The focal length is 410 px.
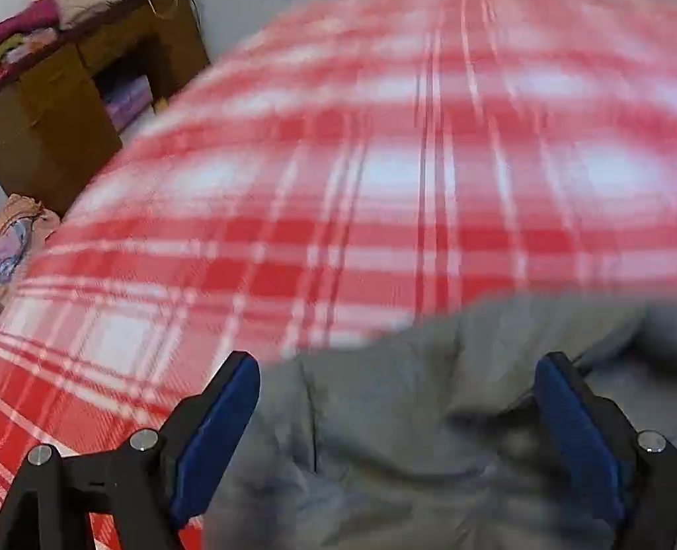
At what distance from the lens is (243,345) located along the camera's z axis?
231mm

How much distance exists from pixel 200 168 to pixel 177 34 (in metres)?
1.80

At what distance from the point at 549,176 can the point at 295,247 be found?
0.19 meters

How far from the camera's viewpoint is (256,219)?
11.92 inches

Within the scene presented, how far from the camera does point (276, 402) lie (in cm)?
16.8

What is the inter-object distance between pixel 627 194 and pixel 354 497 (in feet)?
0.85

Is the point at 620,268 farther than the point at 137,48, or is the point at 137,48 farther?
the point at 137,48

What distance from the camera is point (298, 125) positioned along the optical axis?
392 mm

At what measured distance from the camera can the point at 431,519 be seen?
0.13 metres

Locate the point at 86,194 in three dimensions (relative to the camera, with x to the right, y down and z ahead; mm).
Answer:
(-316, -91, 428)

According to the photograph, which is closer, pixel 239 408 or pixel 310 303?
pixel 239 408

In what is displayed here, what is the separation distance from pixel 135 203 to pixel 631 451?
1.377 ft

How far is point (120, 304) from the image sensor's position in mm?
275

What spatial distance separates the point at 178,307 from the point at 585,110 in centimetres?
38.3

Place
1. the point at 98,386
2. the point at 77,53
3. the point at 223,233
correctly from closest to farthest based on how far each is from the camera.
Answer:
the point at 98,386 → the point at 223,233 → the point at 77,53

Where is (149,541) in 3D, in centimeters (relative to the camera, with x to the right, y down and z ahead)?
(-3.2, 4.4, 5.1)

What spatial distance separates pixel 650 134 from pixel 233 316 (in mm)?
368

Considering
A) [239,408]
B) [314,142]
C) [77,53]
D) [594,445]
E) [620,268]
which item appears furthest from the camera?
[77,53]

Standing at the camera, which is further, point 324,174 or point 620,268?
point 324,174

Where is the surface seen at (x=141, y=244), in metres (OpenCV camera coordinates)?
(-0.168, -0.022, 0.316)

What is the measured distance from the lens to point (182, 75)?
1.76 m

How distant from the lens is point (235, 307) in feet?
0.82

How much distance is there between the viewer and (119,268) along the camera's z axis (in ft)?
0.99
